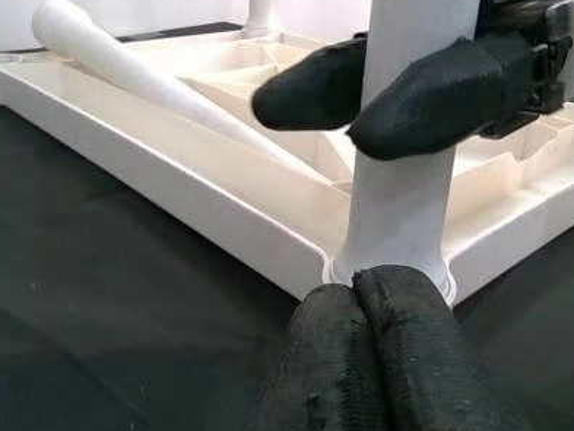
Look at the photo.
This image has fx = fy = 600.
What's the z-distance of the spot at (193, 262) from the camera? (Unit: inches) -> The spot at (193, 262) sits about 13.3 in away.
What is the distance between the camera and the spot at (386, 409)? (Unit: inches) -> Roughly 2.5 in.
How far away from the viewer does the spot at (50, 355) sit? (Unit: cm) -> It's 27.0 cm away.
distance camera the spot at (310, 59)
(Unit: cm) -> Somewhere near 23.2 cm.
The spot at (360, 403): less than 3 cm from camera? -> no
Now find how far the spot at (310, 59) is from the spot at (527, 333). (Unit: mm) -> Just about 177 mm.
